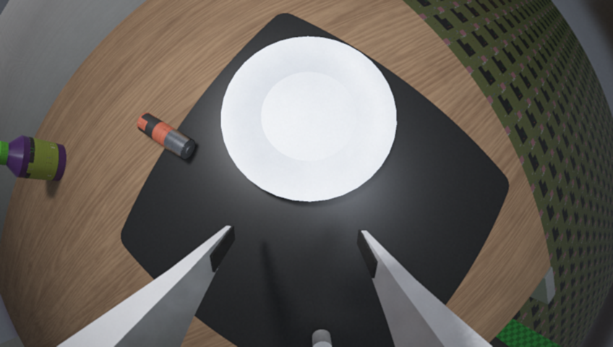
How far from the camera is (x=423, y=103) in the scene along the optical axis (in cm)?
20.1

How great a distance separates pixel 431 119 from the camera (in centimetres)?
19.9

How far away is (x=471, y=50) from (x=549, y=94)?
3.178 ft

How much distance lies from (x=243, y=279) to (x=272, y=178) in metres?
0.10

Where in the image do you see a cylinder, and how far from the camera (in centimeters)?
[321, 339], 16.7 centimeters

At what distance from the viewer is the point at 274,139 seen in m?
0.20

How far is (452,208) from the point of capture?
192 millimetres

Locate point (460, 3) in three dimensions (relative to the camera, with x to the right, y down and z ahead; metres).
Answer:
(1.132, -1.255, 1.060)

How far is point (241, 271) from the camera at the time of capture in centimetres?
18.9

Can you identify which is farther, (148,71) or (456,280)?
(148,71)

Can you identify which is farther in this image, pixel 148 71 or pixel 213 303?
pixel 148 71

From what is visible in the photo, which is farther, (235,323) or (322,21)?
(322,21)

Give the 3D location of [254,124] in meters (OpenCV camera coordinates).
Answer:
(-0.045, -0.043, 0.193)

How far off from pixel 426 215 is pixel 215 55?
0.885ft

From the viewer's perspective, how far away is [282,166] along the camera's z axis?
0.19 m

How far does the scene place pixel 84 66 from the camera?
0.21 meters

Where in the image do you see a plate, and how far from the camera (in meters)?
(309,118), 0.196 meters

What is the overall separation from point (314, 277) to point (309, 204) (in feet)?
0.22

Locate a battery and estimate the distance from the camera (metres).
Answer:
(166, 136), 0.179 metres

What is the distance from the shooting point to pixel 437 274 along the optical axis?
7.35 inches
